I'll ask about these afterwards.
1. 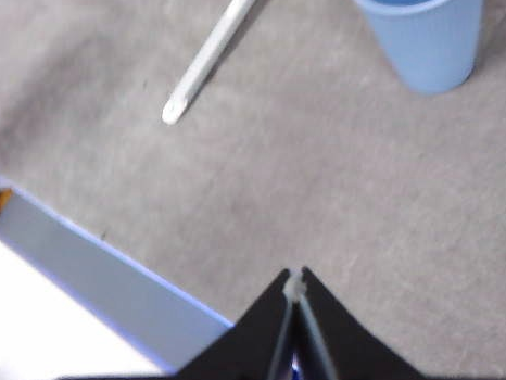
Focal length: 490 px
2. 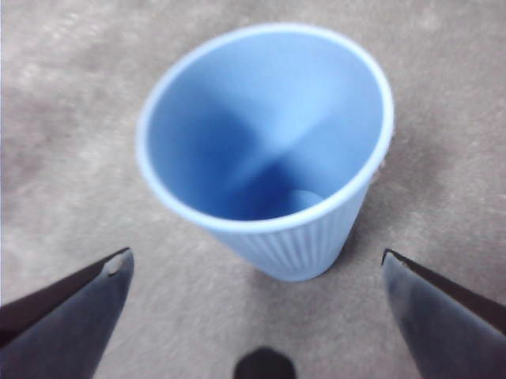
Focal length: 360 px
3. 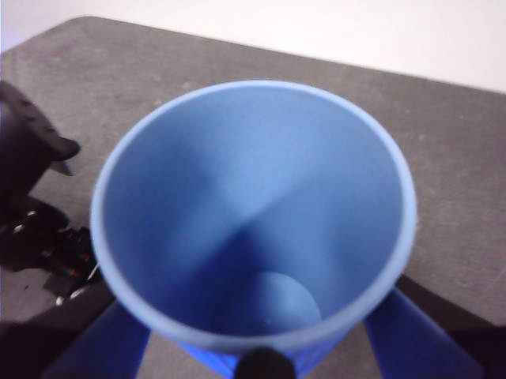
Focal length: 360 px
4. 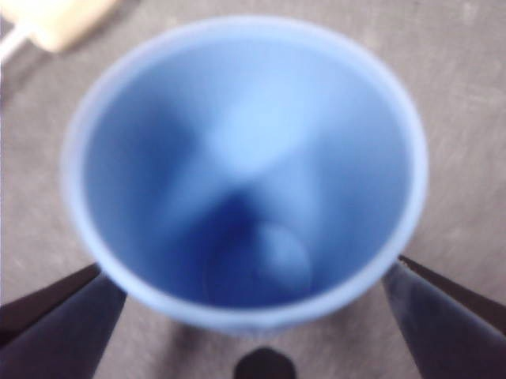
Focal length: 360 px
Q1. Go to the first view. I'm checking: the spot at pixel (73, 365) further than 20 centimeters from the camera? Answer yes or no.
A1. Yes

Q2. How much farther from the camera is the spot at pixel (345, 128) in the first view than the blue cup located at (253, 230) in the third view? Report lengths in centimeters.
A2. 23.2 centimeters

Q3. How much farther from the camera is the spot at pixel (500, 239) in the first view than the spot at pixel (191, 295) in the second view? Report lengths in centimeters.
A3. 9.9 centimeters

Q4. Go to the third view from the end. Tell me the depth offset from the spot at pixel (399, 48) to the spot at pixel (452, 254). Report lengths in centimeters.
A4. -7.5 centimeters

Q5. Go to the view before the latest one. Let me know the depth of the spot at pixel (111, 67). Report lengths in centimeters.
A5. 73.9 centimeters

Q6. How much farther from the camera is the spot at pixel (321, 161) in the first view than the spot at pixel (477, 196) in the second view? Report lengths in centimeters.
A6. 18.3 centimeters

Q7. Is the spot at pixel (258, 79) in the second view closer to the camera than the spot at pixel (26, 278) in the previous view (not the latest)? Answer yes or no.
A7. Yes

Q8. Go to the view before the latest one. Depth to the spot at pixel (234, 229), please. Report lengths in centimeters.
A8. 14.5 centimeters

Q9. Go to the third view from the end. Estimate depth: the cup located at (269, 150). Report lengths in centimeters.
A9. 17.4 centimeters

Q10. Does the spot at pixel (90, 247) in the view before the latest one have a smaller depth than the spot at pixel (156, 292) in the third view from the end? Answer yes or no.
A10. No

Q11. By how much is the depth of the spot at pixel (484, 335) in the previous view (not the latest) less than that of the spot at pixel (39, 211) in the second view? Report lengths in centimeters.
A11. 18.4 centimeters

